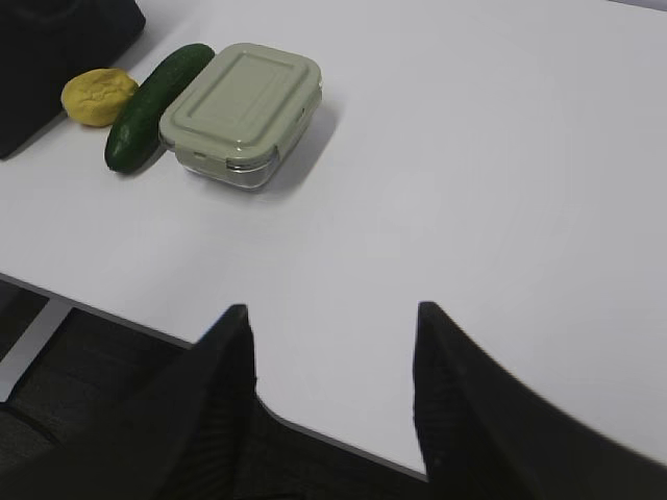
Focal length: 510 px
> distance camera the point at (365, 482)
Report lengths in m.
0.987 meters.
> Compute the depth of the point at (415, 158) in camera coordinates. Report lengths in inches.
18.3 inches.
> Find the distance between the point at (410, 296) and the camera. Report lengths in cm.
38.4 centimeters.
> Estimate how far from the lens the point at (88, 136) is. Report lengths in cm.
48.2 centimeters.
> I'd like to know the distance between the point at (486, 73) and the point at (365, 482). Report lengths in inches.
31.3 inches.
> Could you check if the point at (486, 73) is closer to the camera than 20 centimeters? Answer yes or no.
No.
